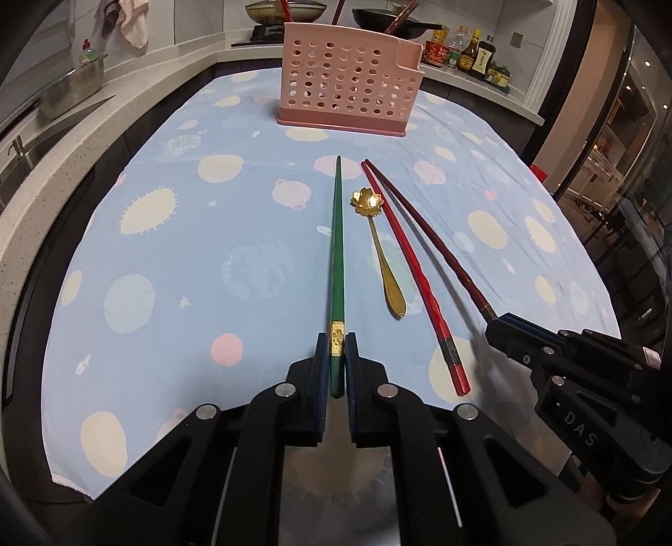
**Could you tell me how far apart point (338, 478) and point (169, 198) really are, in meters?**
0.254 m.

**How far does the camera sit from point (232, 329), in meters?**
0.144 m.

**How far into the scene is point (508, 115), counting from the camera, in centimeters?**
74.5 cm.

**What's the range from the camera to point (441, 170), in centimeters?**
28.5 cm.

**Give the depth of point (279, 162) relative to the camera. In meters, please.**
0.243 m.

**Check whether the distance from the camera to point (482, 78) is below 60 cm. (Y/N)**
N.

